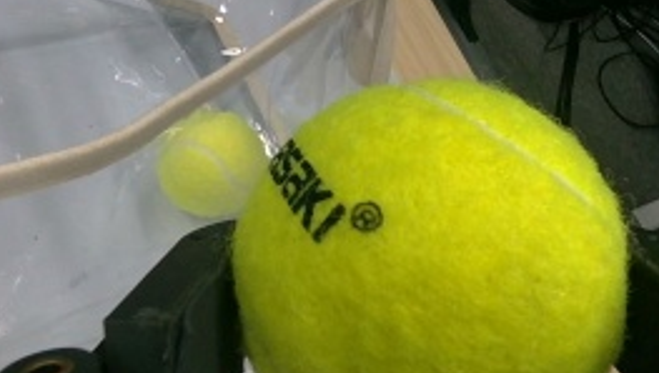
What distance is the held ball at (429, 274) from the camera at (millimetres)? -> 67 millimetres, roughly.
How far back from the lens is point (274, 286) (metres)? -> Looks like 0.079 metres.
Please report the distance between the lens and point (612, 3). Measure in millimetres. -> Estimated at 1640 millimetres.
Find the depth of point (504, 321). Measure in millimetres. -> Somewhere near 65 millimetres.
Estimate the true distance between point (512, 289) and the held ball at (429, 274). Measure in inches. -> About 0.4 inches.
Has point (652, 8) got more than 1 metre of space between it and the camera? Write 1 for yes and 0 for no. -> 1
